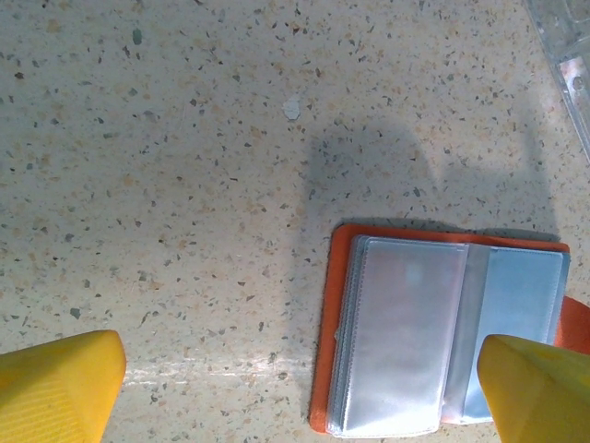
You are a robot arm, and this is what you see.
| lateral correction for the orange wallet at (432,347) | right |
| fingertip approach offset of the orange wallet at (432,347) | 6 cm |
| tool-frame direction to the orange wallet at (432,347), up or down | down |
